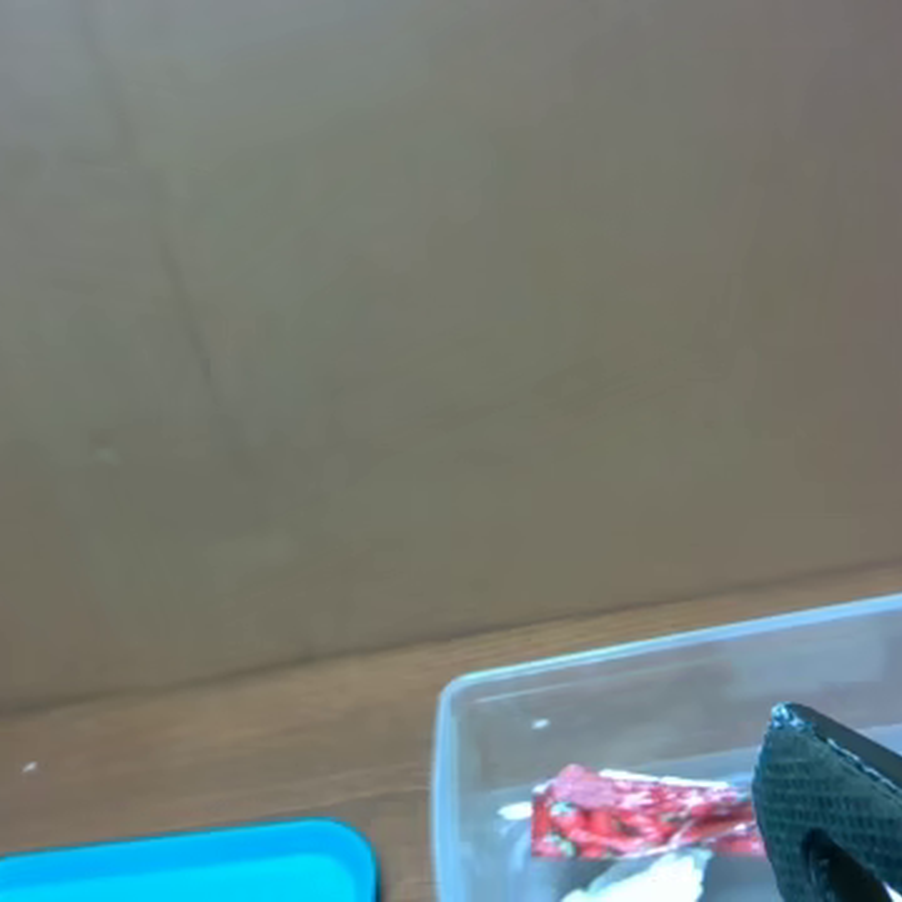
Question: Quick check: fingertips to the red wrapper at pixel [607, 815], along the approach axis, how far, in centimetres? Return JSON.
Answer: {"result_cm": 22.9}

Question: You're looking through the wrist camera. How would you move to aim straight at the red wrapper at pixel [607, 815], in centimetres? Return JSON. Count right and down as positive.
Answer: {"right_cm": 12.4, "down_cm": 27.3}

